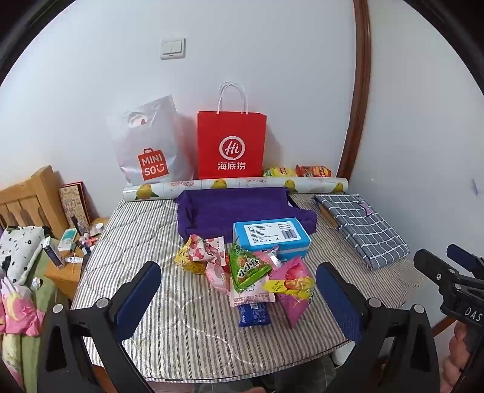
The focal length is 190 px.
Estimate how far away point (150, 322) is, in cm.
25.2
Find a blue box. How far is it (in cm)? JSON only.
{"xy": [286, 234], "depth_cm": 38.9}
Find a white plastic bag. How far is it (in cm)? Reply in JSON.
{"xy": [150, 154], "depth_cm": 52.1}
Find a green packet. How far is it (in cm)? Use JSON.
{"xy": [247, 269], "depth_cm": 29.6}
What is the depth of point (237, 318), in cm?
28.2
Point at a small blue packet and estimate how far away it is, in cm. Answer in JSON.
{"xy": [254, 314], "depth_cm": 27.0}
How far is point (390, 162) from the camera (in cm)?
55.2
